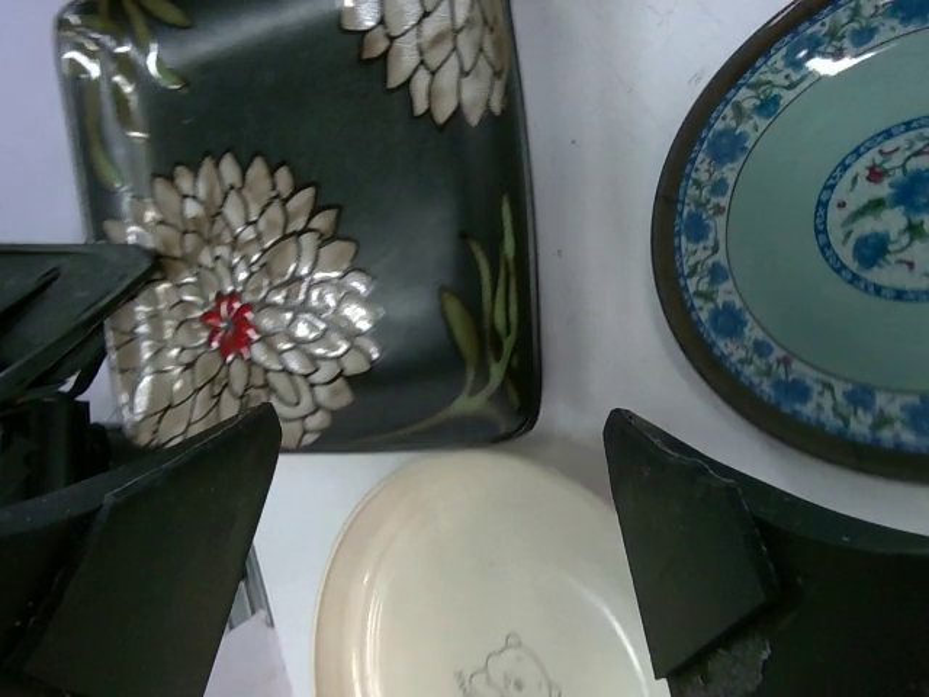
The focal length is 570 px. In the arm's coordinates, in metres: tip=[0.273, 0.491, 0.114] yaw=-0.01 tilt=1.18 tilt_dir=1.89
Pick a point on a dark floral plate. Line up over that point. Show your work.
Dark floral plate: at (317, 160)
Going straight down, the gripper lands at: (596, 433)
Offset right in the picture ≈ -0.073 m
Offset up in the picture ≈ 0.103 m
Picture right, in the arm's axes = (cos(yaw), sin(yaw)) = (cos(-0.01), sin(-0.01)) = (1.000, -0.010)
Picture up, in the arm's axes = (-sin(yaw), cos(yaw)) = (0.010, 1.000)
Move = offset right × picture right + offset up × picture up = -0.073 × (1.000, -0.010) + 0.103 × (0.010, 1.000) = (-0.072, 0.104) m
Target = tip + move = (0.273, 0.491) + (-0.072, 0.104) = (0.201, 0.595) m
Distance to move = √((-0.072)² + 0.104²) = 0.126 m
Lined up already (within 0.02 m)? 0.126 ≥ 0.02, so no
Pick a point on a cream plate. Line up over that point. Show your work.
Cream plate: at (479, 581)
Going straight down, the gripper lands at: (596, 433)
Offset right in the picture ≈ -0.055 m
Offset up in the picture ≈ -0.062 m
Picture right, in the arm's axes = (cos(yaw), sin(yaw)) = (cos(-0.01), sin(-0.01)) = (1.000, -0.010)
Picture up, in the arm's axes = (-sin(yaw), cos(yaw)) = (0.010, 1.000)
Move = offset right × picture right + offset up × picture up = -0.055 × (1.000, -0.010) + (-0.062) × (0.010, 1.000) = (-0.056, -0.061) m
Target = tip + move = (0.273, 0.491) + (-0.056, -0.061) = (0.217, 0.430) m
Distance to move = √((-0.056)² + (-0.061)²) = 0.083 m
Lined up already (within 0.02 m)? 0.083 ≥ 0.02, so no
